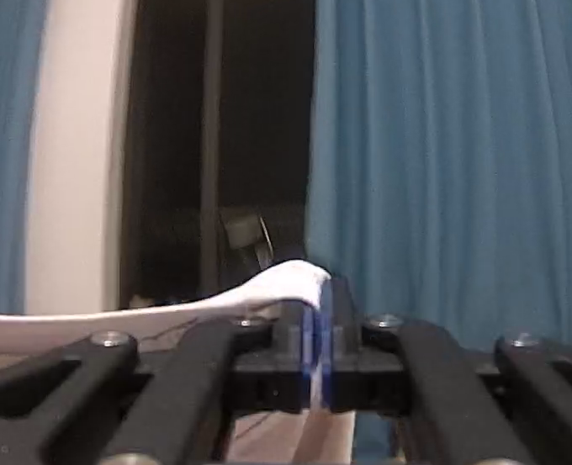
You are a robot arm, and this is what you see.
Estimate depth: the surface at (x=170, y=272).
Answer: About 2020 mm.
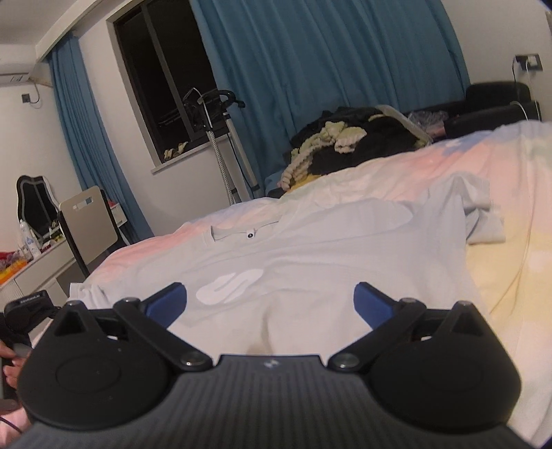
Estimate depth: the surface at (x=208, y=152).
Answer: About 1635 mm.
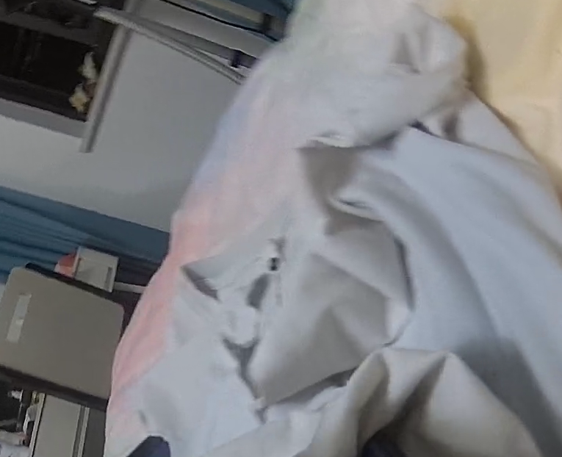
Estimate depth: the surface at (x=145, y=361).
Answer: About 604 mm.
